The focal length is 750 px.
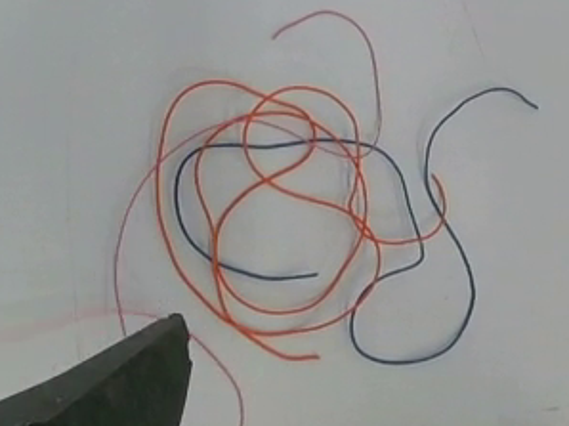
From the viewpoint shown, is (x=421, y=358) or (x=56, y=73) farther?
(x=421, y=358)

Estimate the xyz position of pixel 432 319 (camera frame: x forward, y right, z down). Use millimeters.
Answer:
(459, 93, 67)

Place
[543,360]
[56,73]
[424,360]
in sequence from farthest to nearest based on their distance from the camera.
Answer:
1. [543,360]
2. [424,360]
3. [56,73]

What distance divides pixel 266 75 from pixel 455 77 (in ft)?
0.429

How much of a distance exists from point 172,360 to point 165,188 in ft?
0.936

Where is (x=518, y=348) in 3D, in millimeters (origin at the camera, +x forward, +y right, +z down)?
(474, 154, 90)

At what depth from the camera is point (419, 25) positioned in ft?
1.611

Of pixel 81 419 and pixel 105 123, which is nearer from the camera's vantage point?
pixel 81 419

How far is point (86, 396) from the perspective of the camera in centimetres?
10.9

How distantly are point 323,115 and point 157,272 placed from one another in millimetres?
136

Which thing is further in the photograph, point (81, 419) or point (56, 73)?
point (56, 73)

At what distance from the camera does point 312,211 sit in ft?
1.465

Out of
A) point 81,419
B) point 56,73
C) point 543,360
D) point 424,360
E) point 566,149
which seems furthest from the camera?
point 566,149

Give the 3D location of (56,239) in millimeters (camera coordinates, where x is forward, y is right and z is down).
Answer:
(403, -114, 14)

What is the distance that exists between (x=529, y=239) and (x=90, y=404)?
428 millimetres

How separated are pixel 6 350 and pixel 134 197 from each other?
0.098 meters

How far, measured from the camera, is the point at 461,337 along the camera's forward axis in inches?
18.21

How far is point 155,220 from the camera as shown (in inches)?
16.49

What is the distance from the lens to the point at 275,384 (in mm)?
423

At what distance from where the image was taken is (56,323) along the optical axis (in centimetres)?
39.6

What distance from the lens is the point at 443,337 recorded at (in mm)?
459

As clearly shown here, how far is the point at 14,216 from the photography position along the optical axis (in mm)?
399

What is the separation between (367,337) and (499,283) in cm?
10.1
